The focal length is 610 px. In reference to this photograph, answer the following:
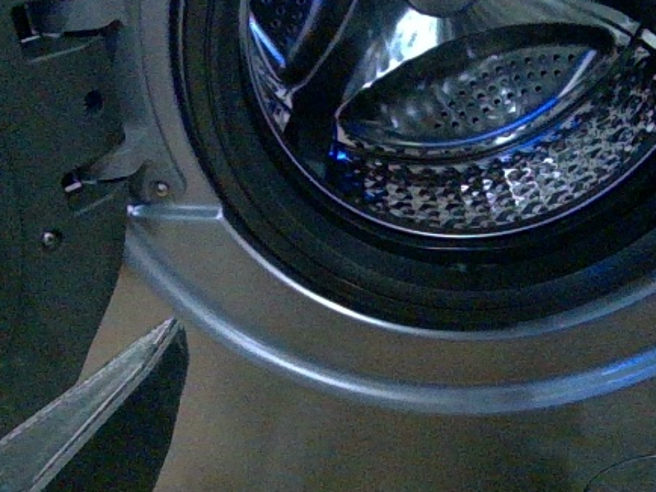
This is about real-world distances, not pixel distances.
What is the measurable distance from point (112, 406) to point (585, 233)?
18.58 inches

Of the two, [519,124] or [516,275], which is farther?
[519,124]

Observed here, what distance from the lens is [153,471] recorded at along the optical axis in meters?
0.093

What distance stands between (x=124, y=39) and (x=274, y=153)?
13.7cm

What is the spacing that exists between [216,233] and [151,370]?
1.118 ft

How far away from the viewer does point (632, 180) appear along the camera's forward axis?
18.31 inches

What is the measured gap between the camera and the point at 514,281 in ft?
1.583

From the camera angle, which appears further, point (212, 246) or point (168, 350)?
point (212, 246)

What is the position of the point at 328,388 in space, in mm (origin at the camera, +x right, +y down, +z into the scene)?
(1, 116, 496)

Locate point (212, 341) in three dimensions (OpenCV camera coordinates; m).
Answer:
(-0.090, 0.075, 0.484)

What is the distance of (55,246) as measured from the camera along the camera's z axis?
0.329 metres

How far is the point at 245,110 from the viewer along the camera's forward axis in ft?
1.289

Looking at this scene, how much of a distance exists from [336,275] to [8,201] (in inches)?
9.16

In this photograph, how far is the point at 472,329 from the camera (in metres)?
0.475

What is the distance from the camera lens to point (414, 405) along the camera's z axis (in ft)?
1.644

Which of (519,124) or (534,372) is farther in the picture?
(519,124)

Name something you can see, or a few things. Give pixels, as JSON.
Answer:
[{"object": "washing machine", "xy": [492, 150]}]

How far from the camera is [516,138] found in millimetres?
655
